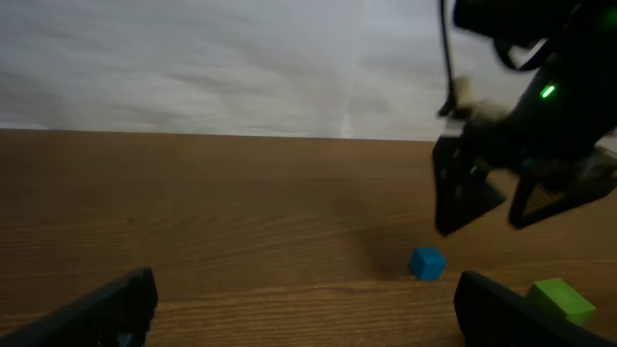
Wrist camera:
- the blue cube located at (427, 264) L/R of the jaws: right
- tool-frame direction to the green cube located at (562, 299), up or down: down
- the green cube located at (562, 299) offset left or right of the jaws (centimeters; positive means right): 20.3
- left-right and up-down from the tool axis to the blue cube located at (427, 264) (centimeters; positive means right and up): [12.4, -16.5]
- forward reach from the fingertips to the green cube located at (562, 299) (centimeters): 12.1
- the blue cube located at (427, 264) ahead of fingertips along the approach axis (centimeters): 19.7
